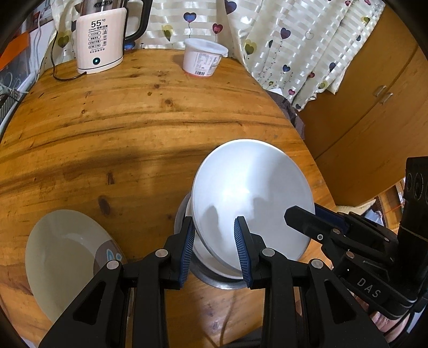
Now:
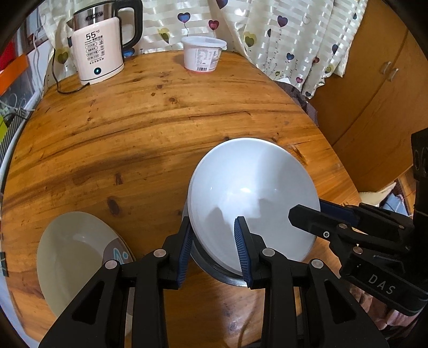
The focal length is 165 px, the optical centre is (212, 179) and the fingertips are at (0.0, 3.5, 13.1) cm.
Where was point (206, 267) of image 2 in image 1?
[194, 269]
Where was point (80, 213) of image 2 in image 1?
[73, 212]
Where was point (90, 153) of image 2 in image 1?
[82, 148]
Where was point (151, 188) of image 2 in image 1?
[143, 191]
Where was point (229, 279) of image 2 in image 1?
[214, 281]
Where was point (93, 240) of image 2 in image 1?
[85, 240]
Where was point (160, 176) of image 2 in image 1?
[152, 179]
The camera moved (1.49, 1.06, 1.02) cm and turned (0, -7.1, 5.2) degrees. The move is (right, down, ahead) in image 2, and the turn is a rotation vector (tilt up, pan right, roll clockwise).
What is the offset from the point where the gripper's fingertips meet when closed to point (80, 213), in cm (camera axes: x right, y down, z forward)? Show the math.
In image 1: (73, 212)
Lens distortion: significant, but it mostly cancels in the depth
With the camera's turn undone = (73, 212) rotated by (0, 7.1, -5.2) degrees = (108, 220)
Disparity in x = 108 - 80 = 28 px
Pixels from centre = 108 - 212 = -104 px
Depth = (focal length · move right - pixels from centre · move ahead) / disparity = (165 · 1.49 - (-104) · 1.02) / 28 = (245.85 - (-106.08)) / 28 = 351.93 / 28 = 12.6 cm
Right of the camera ≈ -13.5 cm
Down from the camera ≈ 3.5 cm
Offset = (right, down, depth) - fingertips = (-13.5, 3.5, 12.6) - (0.0, 3.5, 13.1) = (-13.5, 0.0, -0.5) cm
Between the fingers? no
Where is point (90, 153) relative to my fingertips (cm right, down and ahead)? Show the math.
In image 1: (82, 148)
Lens distortion: too large to triangulate
Depth by eye ≈ 20.5 cm
Right of the camera ≈ -19.3 cm
Down from the camera ≈ -4.1 cm
Offset = (right, down, depth) - fingertips = (-19.3, -4.1, 20.5) - (0.0, 3.5, 13.1) = (-19.3, -7.6, 7.4) cm
Between the fingers? no
